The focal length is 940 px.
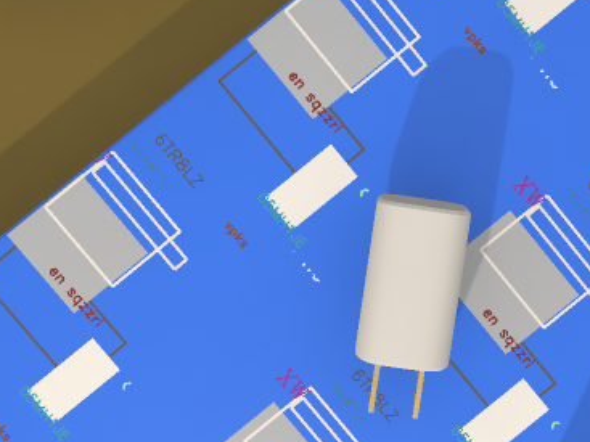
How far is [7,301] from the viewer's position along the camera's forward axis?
29.5cm

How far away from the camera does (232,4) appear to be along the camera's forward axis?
30.1cm

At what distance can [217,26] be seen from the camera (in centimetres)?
30.2

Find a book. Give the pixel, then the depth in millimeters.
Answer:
(256, 230), 284 millimeters

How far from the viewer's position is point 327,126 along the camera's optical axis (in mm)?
278

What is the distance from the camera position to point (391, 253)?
0.25m

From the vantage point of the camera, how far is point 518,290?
0.909ft

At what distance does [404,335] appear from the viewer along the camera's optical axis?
25.6 cm

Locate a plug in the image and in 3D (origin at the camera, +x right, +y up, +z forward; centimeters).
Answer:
(412,286), at (3.2, -1.8, 25.4)

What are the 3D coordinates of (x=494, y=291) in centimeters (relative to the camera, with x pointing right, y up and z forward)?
(6.0, -2.1, 27.8)

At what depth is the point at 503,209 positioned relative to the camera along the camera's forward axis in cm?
27.5

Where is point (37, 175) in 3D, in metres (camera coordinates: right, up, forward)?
(-0.081, 0.015, 0.315)
